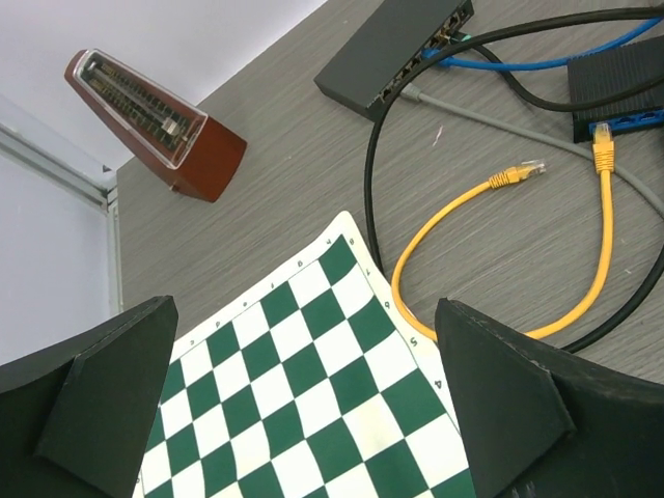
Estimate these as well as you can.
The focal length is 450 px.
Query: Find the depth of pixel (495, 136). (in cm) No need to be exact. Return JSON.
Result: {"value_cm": 40}
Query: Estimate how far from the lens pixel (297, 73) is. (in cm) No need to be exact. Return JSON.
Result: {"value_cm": 59}
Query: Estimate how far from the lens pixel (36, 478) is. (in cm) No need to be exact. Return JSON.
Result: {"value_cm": 7}
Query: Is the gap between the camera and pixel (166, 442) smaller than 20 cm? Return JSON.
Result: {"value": false}
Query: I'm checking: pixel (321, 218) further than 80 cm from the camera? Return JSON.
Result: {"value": false}
